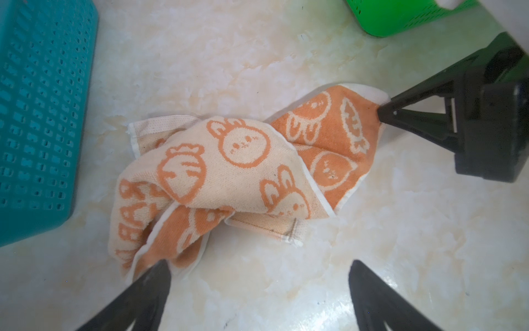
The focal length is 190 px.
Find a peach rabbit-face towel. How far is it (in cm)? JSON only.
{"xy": [259, 176], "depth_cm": 15.7}
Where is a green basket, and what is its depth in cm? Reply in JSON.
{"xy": [384, 17], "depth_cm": 21.8}
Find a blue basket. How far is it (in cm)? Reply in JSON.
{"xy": [48, 30], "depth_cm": 18.0}
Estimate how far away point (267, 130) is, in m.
0.184
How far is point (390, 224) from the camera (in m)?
0.197
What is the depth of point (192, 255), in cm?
18.2
